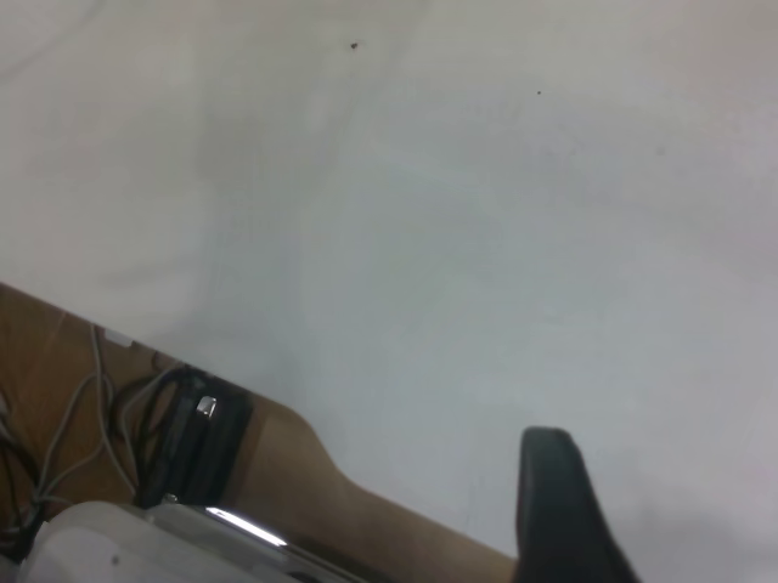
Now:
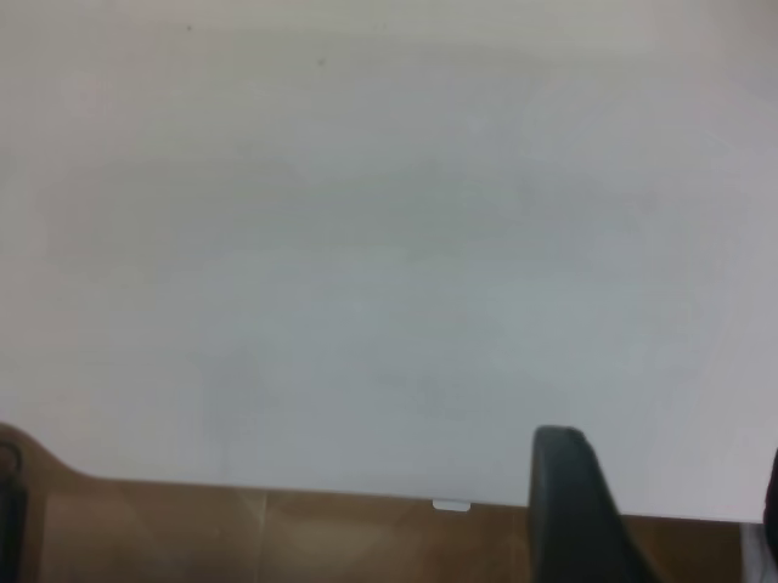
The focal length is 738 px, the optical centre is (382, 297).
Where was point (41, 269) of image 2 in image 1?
[350, 294]
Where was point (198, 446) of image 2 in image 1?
[444, 497]
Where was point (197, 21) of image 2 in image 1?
[542, 90]
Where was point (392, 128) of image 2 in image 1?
[714, 239]
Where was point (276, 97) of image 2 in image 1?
[600, 181]
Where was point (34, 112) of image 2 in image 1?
[376, 149]
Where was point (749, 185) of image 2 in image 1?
out of view
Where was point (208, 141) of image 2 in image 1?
[523, 211]
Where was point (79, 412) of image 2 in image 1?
[351, 431]
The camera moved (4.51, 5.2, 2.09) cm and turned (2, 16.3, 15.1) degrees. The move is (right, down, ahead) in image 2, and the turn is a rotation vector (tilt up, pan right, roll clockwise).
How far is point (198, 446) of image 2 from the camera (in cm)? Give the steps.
In image 1: (444, 497)
Lens distortion: small
Corrected for the turn = (444, 497) rotated by (-2, -16.3, -15.1) degrees = (289, 531)
Shift in x = 289 − 198 = 91 px
Pixels from centre = 289 − 382 = -93 px
Depth = (focal length × move right − pixels from centre × move ahead) ÷ shift = (738 × 4.51 − (-93) × 2.09) ÷ 91 = (3328.38 − (-194.37)) ÷ 91 = 3522.75 ÷ 91 = 38.7 cm
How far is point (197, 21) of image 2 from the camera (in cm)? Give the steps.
In image 1: (542, 90)
Lens distortion: small
Corrected for the turn = (542, 90) rotated by (-2, -16.3, -15.1) degrees = (277, 113)
Shift in y = 113 − 21 = 92 px
Pixels from centre = 113 − 297 = -184 px
Depth = (focal length × move down − pixels from centre × move ahead) ÷ shift = (738 × 5.2 − (-184) × 2.09) ÷ 92 = (3837.6 − (-384.56)) ÷ 92 = 4222.16 ÷ 92 = 45.9 cm
